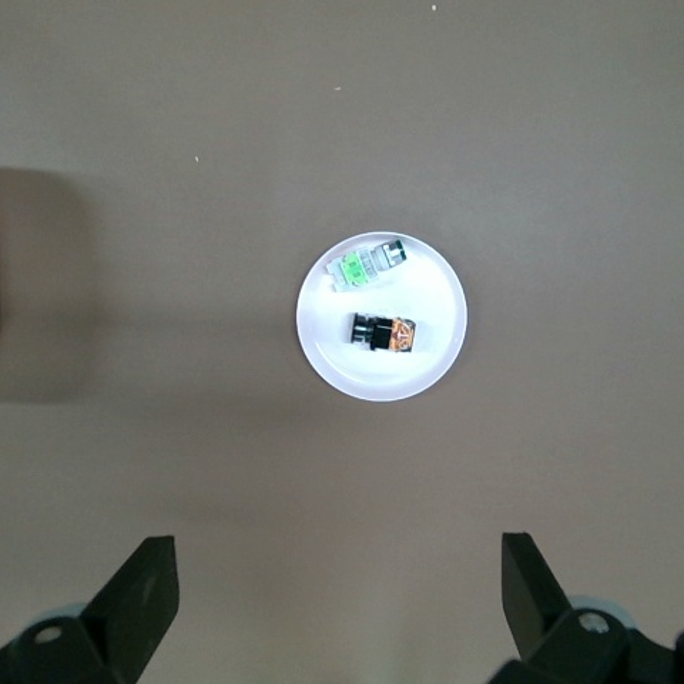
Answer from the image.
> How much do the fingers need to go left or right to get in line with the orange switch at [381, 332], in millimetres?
right 21 millimetres
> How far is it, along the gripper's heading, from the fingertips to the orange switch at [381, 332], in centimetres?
~43 centimetres
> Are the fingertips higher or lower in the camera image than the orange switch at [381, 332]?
lower
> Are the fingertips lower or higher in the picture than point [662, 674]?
higher
